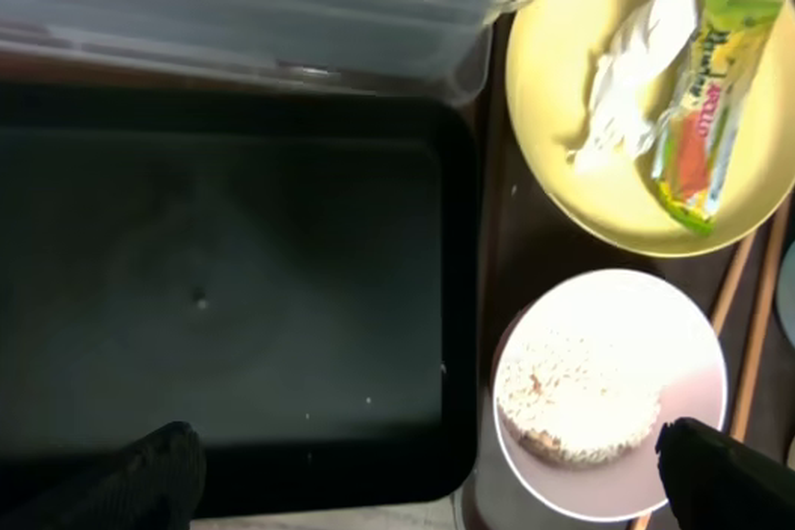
Is the black tray @ column 210, row 243 closest to the left or right edge of the photo?

left

If the arm reached for the image centre instead of the black tray @ column 210, row 243, which way would it be off from the black tray @ column 210, row 243, left or right?

right

Looking at a transparency of this image from the side where it reads correctly, is the white tissue to the left or right?

right

If the white tissue swapped spots with whatever lies at the centre of the frame, would the centre item head right or left?

right

